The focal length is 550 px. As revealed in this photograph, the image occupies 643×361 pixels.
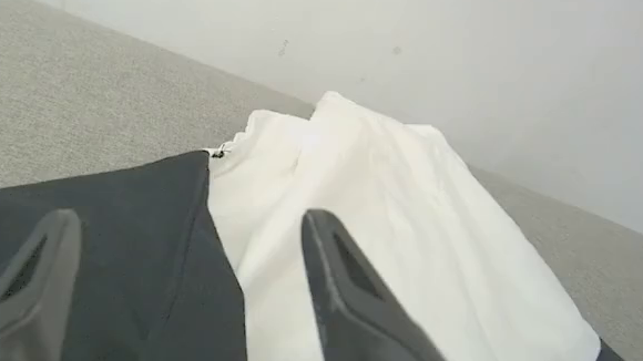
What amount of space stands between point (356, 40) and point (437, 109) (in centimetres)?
14.4

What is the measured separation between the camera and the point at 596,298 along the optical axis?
1.391ft

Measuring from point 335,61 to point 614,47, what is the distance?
32.4 centimetres

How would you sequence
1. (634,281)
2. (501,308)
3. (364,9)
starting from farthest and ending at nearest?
(364,9), (634,281), (501,308)

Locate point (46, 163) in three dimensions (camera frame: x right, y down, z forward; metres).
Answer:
(-0.136, -0.008, 0.251)

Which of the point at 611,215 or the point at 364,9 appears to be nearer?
the point at 364,9

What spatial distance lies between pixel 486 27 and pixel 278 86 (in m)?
0.24

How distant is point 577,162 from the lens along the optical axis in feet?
2.61

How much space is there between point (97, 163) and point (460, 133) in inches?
21.66

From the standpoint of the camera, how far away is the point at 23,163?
0.24 meters

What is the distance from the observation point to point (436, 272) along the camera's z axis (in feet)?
1.07

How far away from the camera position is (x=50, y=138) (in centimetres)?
26.6

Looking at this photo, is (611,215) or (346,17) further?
(611,215)

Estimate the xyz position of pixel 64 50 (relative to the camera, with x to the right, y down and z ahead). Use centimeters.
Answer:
(-17.9, -9.1, 35.4)

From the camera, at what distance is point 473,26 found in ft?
2.13

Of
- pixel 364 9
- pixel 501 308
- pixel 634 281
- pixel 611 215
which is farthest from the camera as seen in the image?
pixel 611 215

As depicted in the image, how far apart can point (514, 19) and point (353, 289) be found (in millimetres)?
634

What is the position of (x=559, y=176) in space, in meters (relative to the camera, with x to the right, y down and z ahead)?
(0.312, -0.006, 0.807)

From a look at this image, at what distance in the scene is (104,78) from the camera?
0.34 metres

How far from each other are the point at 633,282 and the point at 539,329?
7.83 inches

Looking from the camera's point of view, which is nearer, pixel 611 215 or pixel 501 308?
pixel 501 308

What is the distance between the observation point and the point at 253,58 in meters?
0.63

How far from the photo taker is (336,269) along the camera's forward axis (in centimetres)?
9.1
